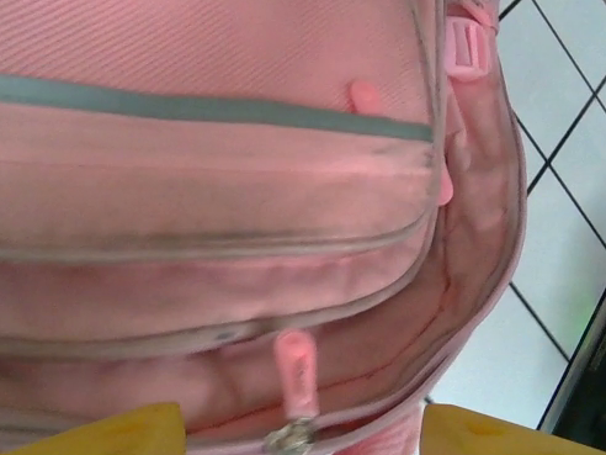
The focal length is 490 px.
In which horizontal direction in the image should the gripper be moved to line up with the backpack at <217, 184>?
left
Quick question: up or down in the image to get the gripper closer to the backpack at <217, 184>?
up
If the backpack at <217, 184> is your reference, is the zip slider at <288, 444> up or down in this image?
down
